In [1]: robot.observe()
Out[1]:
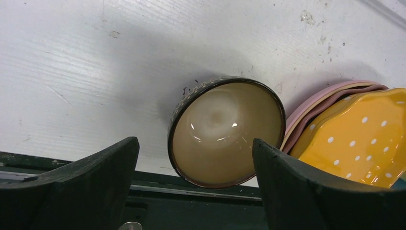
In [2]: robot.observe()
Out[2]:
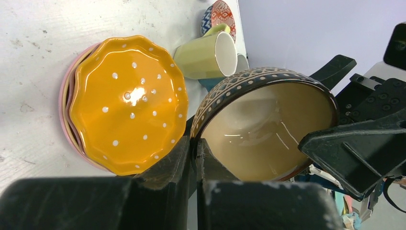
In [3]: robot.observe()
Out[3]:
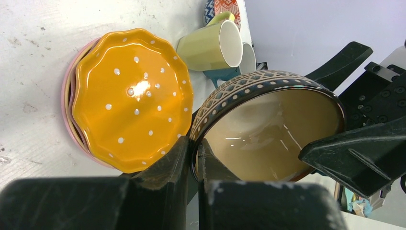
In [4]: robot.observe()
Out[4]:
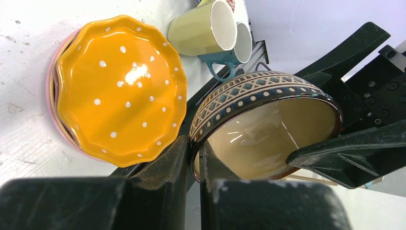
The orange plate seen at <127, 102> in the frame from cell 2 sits 11.5 inches from the camera.
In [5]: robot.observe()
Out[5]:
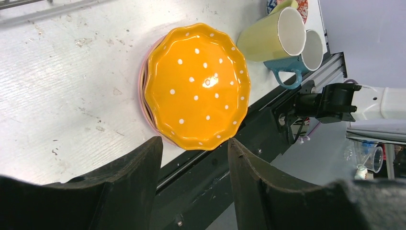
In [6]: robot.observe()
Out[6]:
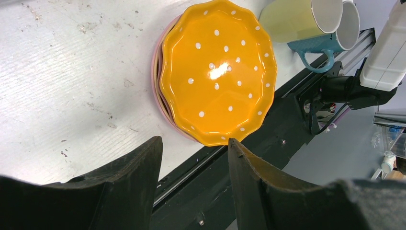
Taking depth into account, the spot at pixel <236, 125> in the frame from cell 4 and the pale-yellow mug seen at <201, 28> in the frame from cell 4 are 8.6 inches apart.
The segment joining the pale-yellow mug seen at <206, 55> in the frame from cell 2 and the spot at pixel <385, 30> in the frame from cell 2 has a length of 21.5 inches.
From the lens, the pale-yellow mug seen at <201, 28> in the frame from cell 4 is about 12.9 inches away.
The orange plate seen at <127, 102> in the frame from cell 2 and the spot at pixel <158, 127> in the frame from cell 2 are 2.7 inches apart.
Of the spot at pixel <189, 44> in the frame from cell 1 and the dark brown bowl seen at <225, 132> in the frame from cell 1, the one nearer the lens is the spot at pixel <189, 44> in the frame from cell 1.
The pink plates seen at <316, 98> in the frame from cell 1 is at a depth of 9.2 inches.
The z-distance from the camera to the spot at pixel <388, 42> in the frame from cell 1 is 10.4 inches.
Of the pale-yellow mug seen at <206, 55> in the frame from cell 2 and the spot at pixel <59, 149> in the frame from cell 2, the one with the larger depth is the pale-yellow mug seen at <206, 55> in the frame from cell 2.
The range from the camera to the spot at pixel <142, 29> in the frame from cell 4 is 11.1 inches.
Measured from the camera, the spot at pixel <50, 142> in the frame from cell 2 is 10.1 inches away.
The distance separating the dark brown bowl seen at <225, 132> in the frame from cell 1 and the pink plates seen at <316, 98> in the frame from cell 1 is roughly 4.3 inches.
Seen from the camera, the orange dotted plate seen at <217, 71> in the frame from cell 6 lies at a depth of 11.4 inches.
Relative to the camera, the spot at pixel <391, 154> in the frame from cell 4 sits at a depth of 6.3 inches.
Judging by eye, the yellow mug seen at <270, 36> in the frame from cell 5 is 13.6 inches from the camera.
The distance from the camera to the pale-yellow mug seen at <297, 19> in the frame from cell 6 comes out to 12.1 inches.
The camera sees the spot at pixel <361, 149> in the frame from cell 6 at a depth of 26.3 inches.
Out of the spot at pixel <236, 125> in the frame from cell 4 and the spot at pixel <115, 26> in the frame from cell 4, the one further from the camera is the spot at pixel <115, 26> in the frame from cell 4.
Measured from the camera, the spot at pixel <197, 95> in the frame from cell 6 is 10.9 inches away.
